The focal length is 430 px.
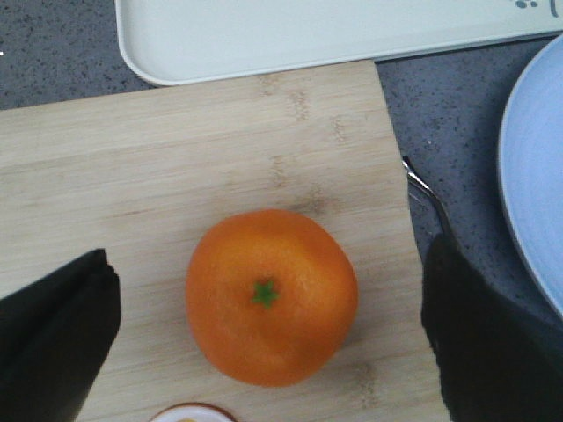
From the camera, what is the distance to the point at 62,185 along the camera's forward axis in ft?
0.77

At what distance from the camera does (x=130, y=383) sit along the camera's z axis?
0.681ft

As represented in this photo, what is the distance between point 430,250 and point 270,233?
3.20 inches

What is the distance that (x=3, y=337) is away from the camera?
0.07m

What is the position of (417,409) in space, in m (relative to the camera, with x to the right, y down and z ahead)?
(0.065, 0.105, 0.209)

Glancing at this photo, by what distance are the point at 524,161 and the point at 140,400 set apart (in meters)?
0.25

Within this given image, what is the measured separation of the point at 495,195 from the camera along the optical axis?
26.1 centimetres

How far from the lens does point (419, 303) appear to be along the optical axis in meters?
0.22

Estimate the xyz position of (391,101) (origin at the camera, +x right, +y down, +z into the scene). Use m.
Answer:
(0.069, -0.057, 0.274)

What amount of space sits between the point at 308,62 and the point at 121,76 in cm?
11.6

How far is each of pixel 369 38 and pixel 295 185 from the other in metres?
0.12

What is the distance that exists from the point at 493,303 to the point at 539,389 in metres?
0.02

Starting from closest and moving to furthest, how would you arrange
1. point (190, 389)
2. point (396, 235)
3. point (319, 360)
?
point (319, 360)
point (190, 389)
point (396, 235)

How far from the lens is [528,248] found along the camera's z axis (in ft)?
0.78

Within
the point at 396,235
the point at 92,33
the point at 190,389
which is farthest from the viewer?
the point at 92,33

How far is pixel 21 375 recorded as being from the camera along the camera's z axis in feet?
0.22

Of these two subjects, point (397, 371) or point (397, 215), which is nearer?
point (397, 371)

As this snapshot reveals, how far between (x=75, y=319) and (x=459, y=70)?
275 millimetres

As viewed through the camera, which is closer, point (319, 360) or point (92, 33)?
point (319, 360)

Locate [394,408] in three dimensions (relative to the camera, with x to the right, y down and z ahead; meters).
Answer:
(0.054, 0.104, 0.209)

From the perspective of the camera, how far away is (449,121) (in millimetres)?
273

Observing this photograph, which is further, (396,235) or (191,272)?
(396,235)

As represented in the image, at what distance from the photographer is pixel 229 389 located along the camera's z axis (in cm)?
20.8
